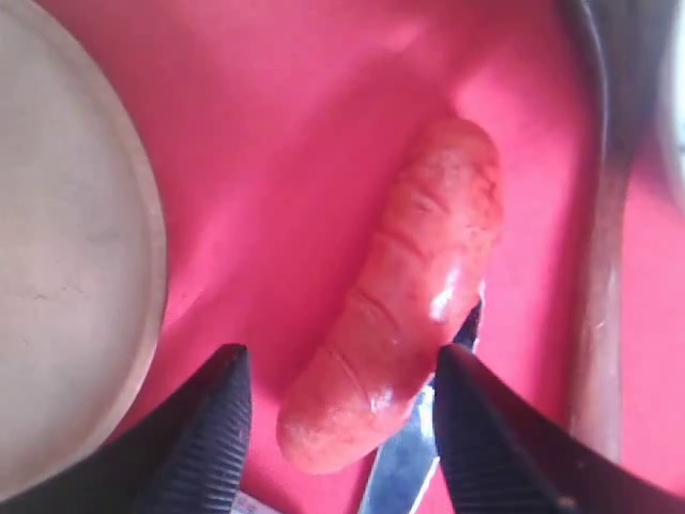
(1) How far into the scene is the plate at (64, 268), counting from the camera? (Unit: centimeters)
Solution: From where the picture was taken, the plate at (64, 268) is about 14.4 centimeters away.
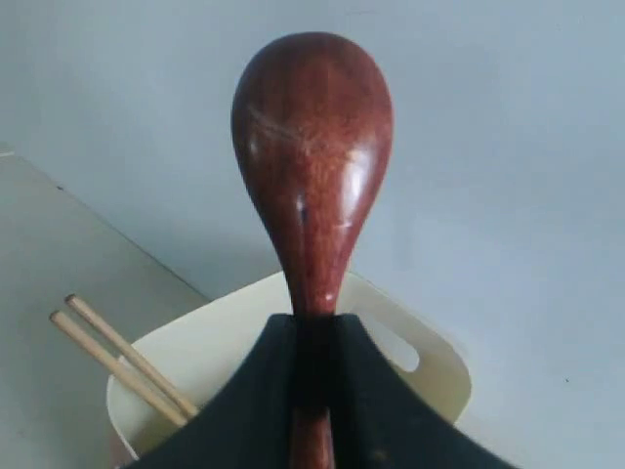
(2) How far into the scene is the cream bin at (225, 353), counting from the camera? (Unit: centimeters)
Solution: From where the picture was taken, the cream bin at (225, 353) is about 38.7 centimeters away.
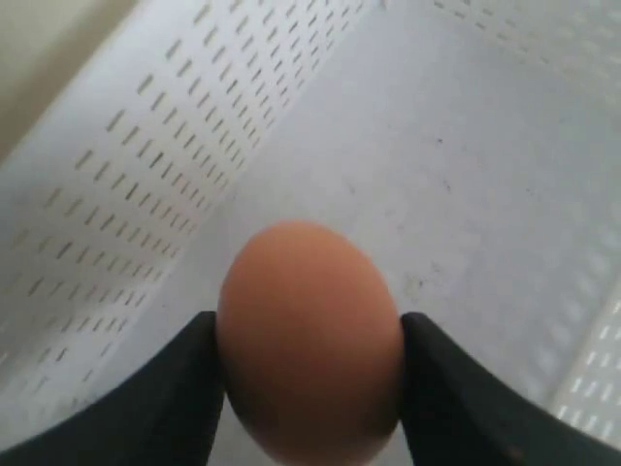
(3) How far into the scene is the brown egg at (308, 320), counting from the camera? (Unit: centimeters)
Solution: From where the picture was taken, the brown egg at (308, 320) is about 9.2 centimeters away.
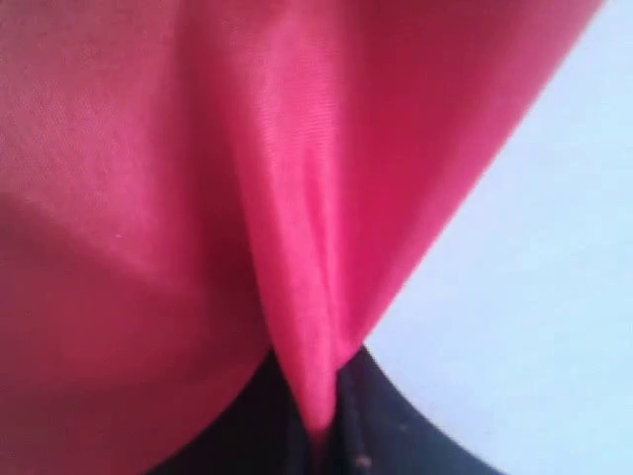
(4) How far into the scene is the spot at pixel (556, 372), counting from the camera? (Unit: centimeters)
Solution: From where the picture was taken, the spot at pixel (556, 372) is about 12.8 centimeters away.
